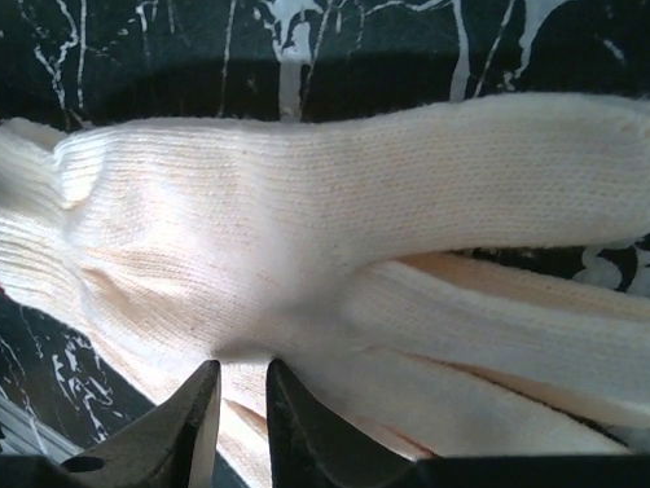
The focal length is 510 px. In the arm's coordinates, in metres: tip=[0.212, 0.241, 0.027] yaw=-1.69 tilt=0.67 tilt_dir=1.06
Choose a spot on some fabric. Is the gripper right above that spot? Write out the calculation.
Fabric: at (189, 241)
Spot straight below the gripper: (245, 369)
Offset right in the picture ≈ -0.016 m
Offset up in the picture ≈ 0.039 m
Picture right, in the arm's axes = (cos(yaw), sin(yaw)) = (cos(-1.69), sin(-1.69)) = (-0.119, -0.993)
Picture up, in the arm's axes = (-sin(yaw), cos(yaw)) = (0.993, -0.119)
Move = offset right * picture right + offset up * picture up = -0.016 * (-0.119, -0.993) + 0.039 * (0.993, -0.119) = (0.041, 0.011) m
New position = tip + move = (0.212, 0.241) + (0.041, 0.011) = (0.253, 0.252) m
Distance to move = sqrt(0.041^2 + 0.011^2) = 0.042 m
Lined up (within 0.02 m)? 0.042 >= 0.02, so no
